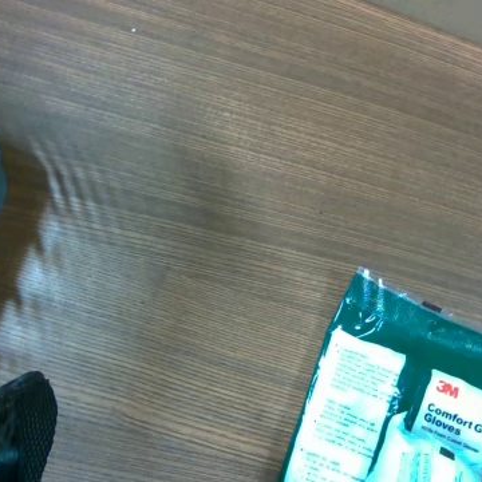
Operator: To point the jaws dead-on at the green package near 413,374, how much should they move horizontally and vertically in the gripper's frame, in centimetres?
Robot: Right by 8.8cm, then down by 13.5cm.
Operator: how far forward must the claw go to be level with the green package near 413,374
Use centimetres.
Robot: 15.2cm.
